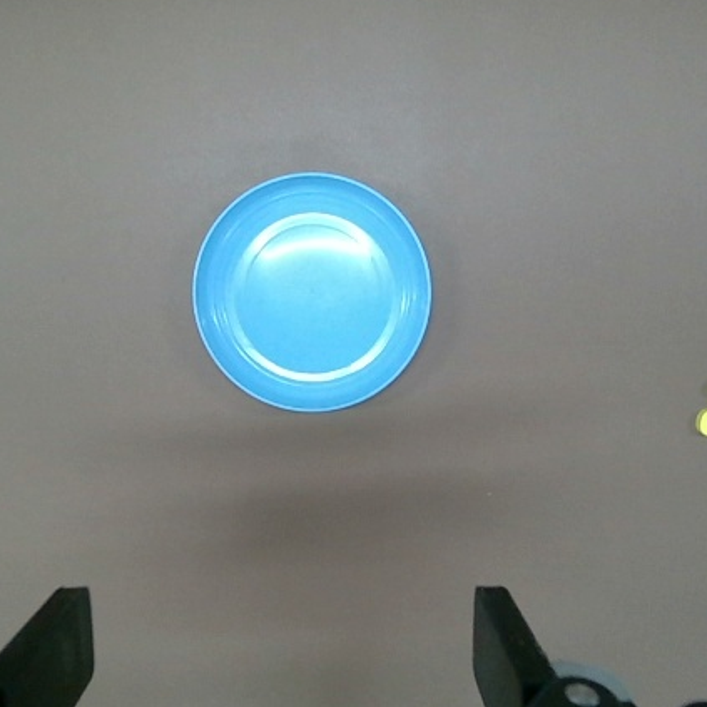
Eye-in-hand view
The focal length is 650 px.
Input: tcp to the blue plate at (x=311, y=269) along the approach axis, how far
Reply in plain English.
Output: The blue plate at (x=311, y=269) lies ahead of the gripper tips, along the gripper axis, by 0.396 m.
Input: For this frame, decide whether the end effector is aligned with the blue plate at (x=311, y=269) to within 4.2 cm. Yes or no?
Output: no
